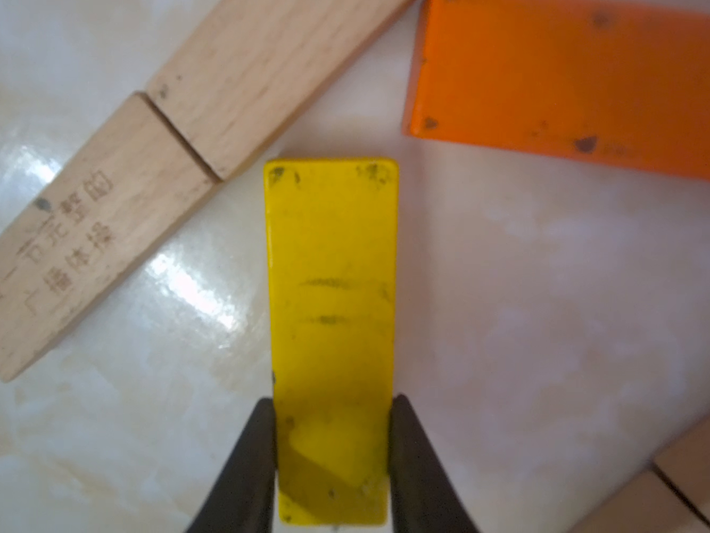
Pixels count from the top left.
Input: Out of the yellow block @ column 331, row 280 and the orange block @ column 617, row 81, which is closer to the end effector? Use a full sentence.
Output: Considering the yellow block @ column 331, row 280 and the orange block @ column 617, row 81, the one nearest the gripper tips turns out to be the yellow block.
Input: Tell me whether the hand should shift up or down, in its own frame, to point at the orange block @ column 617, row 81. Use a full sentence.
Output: For pointing at the orange block @ column 617, row 81, the required vertical shift in gripper coordinates is up.
